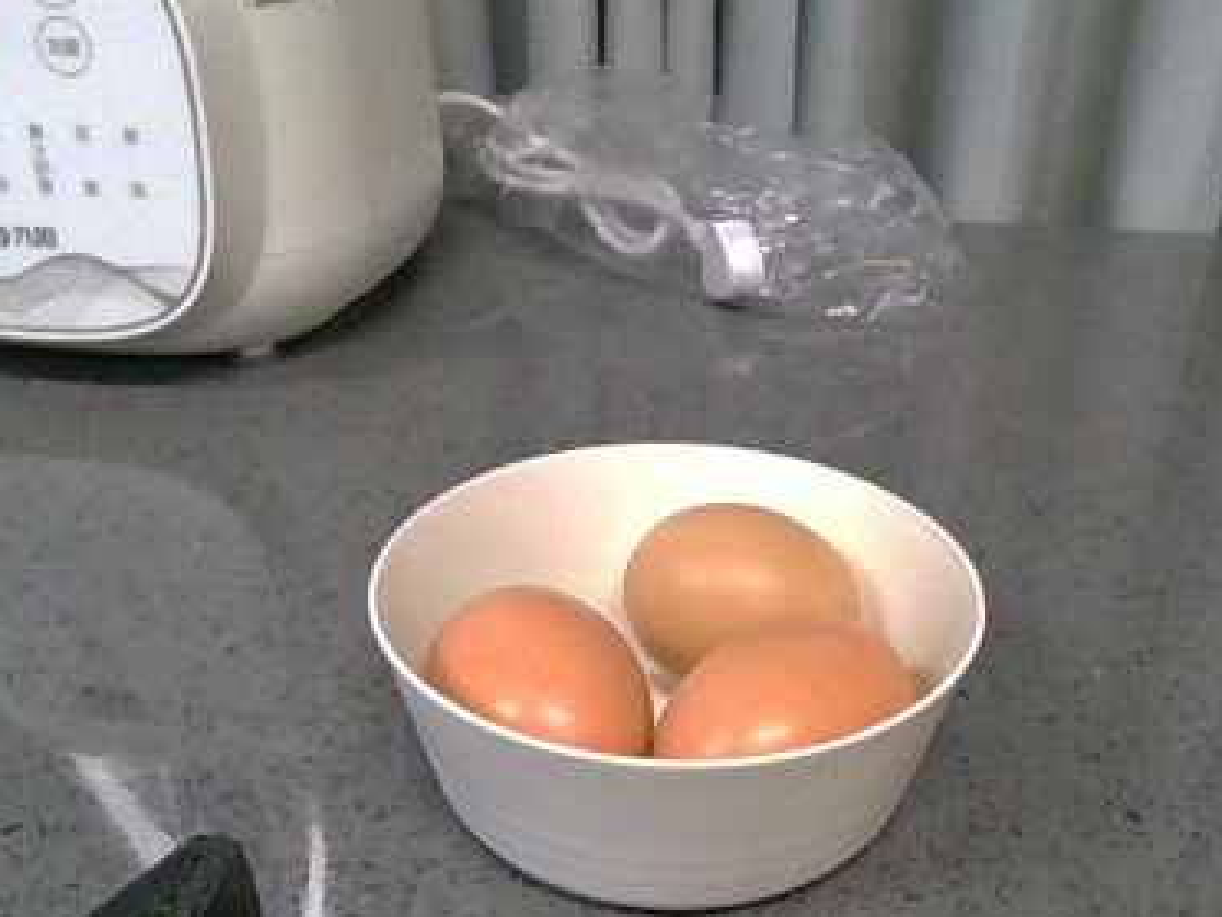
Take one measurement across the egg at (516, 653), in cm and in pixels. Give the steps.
Real span ~ 4.3 cm
Opposite edges: (439, 627), (647, 697)
Apparent span = sqrt((647 - 439)**2 + (697 - 627)**2) = 219 px
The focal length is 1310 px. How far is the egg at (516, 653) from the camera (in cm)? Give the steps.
Distance from the camera = focal length * real span / apparent span = 1310 * 4.3 / 219 = 25.7 cm
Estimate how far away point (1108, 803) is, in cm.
27.0
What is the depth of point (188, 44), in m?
0.379
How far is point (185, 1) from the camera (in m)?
0.375
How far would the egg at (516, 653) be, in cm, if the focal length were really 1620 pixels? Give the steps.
Distance from the camera = focal length * real span / apparent span = 1620 * 4.3 / 219 = 31.8 cm
